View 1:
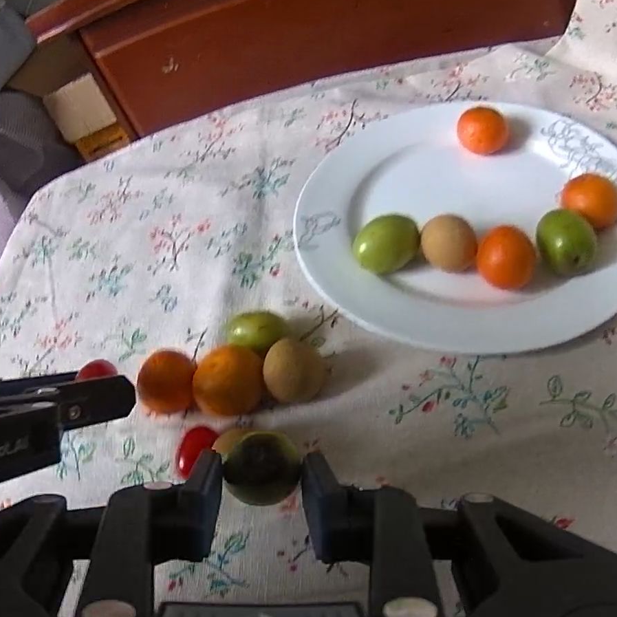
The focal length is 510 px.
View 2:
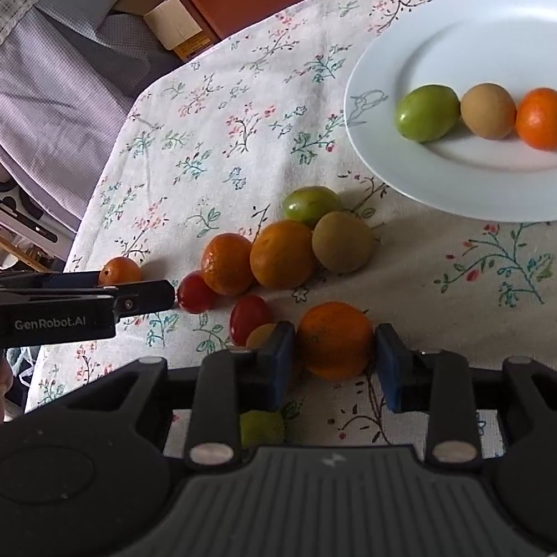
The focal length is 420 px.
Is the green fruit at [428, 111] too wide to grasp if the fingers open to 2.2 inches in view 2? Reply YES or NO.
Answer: NO.
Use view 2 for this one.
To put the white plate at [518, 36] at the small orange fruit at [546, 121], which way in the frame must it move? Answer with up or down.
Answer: Down.
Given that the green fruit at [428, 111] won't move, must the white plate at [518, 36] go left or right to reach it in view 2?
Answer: Left.
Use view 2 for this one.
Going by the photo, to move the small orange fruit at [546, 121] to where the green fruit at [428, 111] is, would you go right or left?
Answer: Left.
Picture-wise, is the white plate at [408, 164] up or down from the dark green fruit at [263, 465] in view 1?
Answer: Up.
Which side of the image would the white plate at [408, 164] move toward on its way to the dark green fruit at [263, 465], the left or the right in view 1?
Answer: Left.
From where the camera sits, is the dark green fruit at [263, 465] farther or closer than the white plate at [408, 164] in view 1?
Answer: Closer.
